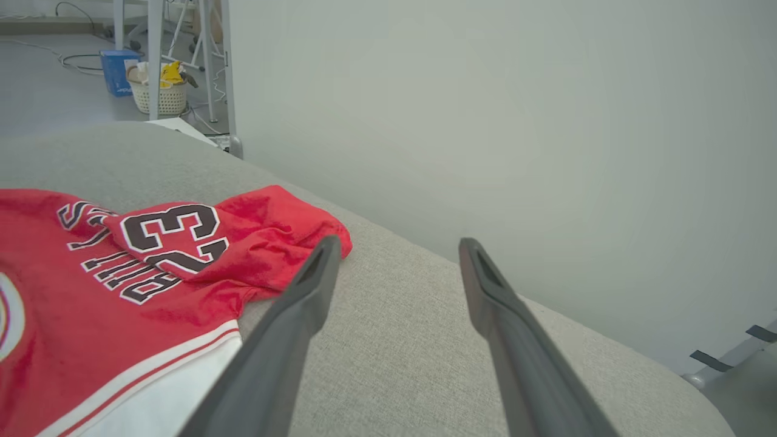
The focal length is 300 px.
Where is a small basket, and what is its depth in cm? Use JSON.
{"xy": [171, 94], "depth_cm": 133.3}
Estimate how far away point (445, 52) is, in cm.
48.8
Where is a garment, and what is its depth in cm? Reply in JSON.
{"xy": [128, 286], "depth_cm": 26.3}
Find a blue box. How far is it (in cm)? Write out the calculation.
Location: (117, 59)
Edge pixels: (119, 50), (119, 96)
Size in pixels = 96 − 50 = 46 px
Real size ≈ 21.9 cm
Distance from the camera = focal length × real size ÷ size in pixels = 300 × 21.9 ÷ 46 = 142.8 cm
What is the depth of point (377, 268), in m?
0.373
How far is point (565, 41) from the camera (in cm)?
40.7
